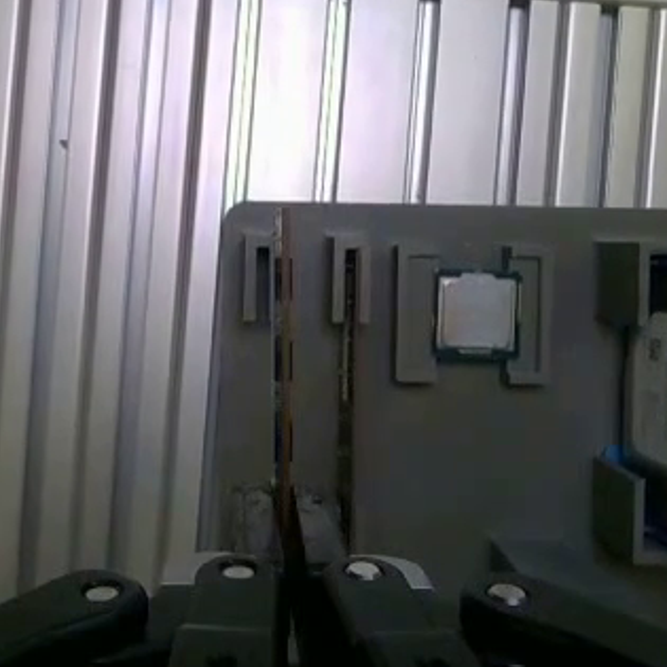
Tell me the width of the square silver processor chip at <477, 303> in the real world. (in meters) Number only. 0.032
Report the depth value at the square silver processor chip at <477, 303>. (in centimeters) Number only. 34.4
